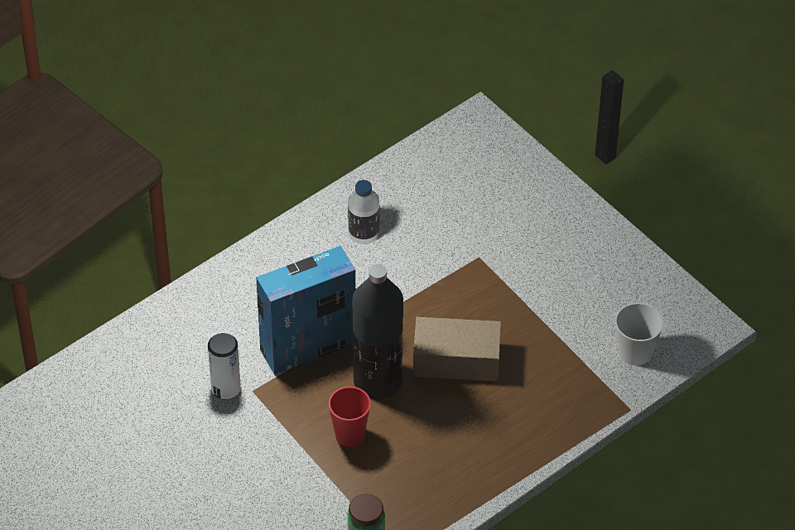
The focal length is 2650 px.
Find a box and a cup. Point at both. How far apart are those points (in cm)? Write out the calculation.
Box: at (305, 309), depth ≈ 466.7 cm
Cup: at (349, 415), depth ≈ 468.2 cm
Gap across the image ≈ 20.2 cm
Depth gap = 468.2 - 466.7 = 1.5 cm
Straight-line distance = sqrt(gap across the image^2 + depth gap^2) = sqrt(20.2^2 + 1.5^2) = 20.3 cm
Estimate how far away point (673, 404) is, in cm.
576.9
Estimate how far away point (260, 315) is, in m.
4.706
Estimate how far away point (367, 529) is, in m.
4.422
